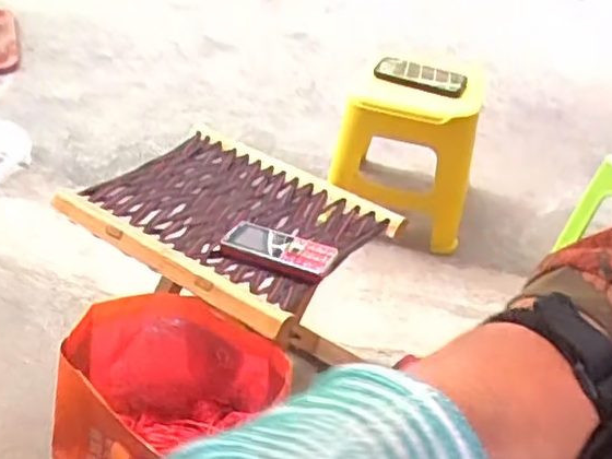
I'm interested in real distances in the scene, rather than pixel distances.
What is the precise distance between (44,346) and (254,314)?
0.470 m

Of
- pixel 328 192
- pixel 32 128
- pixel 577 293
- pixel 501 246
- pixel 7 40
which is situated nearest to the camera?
pixel 577 293

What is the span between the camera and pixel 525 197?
146.2 cm

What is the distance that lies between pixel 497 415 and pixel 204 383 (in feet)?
2.012

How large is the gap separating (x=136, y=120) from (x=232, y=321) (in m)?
0.951

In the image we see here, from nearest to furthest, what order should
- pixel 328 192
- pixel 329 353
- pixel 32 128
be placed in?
1. pixel 328 192
2. pixel 329 353
3. pixel 32 128

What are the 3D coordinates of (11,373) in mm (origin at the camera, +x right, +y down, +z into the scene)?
(-414, 202, 957)

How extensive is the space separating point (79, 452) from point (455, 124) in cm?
79.4

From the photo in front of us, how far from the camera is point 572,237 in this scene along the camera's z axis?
109.3 cm

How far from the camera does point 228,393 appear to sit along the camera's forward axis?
2.508 feet

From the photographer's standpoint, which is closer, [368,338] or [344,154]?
[368,338]

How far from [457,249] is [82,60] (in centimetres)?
110.9

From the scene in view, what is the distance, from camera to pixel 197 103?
1616 mm

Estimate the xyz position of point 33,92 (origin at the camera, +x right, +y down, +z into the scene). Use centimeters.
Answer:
(-66.6, -33.5, 166.5)

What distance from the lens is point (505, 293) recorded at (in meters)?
1.180

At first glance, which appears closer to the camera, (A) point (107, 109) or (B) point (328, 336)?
(B) point (328, 336)

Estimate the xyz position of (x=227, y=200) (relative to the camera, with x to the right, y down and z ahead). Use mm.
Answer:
(-97, -36, 851)

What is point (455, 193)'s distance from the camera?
4.243ft

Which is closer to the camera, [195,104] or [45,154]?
[45,154]

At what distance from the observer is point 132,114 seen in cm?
156.1

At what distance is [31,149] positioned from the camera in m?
1.427

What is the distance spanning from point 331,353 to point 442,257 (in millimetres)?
375

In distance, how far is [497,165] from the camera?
1538 millimetres
